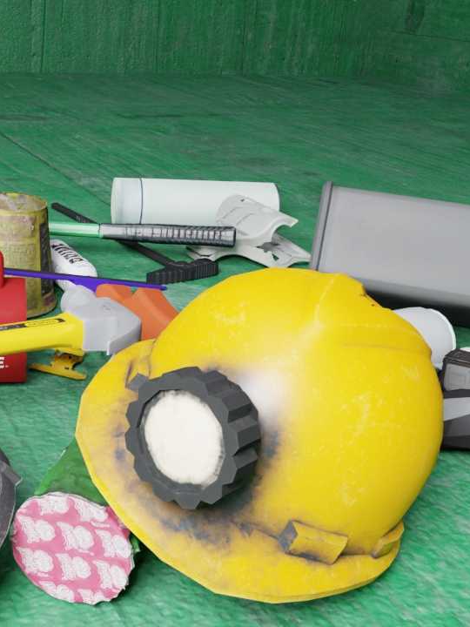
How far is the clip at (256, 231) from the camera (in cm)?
100.0
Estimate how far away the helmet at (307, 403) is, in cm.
47.8
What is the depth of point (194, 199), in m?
1.07
